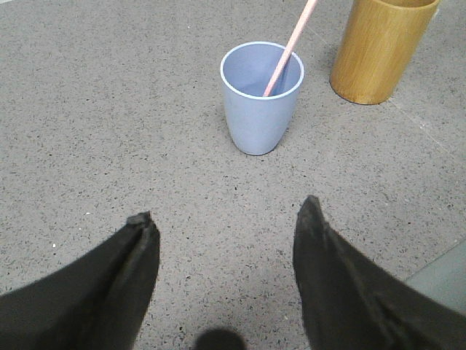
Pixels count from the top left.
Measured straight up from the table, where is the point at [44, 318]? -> Measured up from the table, the point at [44, 318] is at 0.263 metres.
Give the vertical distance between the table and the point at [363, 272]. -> The point at [363, 272] is 0.248 metres above the table.
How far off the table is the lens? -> The lens's height over the table is 0.330 metres.
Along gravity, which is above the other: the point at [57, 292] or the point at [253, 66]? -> The one that's higher is the point at [57, 292].
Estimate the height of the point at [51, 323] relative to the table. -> The point at [51, 323] is 0.264 metres above the table.
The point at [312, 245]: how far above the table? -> Relative to the table, the height of the point at [312, 245] is 0.229 metres.
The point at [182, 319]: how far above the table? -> Measured up from the table, the point at [182, 319] is at 0.000 metres.
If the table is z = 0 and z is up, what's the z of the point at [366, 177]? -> The point at [366, 177] is 0.000 metres above the table.
